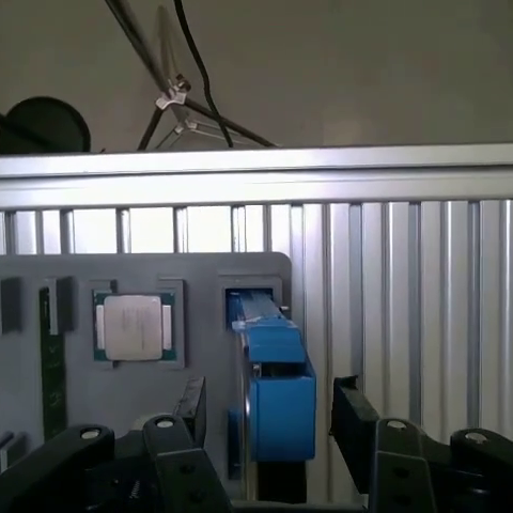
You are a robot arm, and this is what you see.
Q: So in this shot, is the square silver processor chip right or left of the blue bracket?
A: left
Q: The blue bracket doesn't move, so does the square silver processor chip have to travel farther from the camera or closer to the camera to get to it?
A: closer
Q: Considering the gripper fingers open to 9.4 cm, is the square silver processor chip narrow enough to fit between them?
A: yes
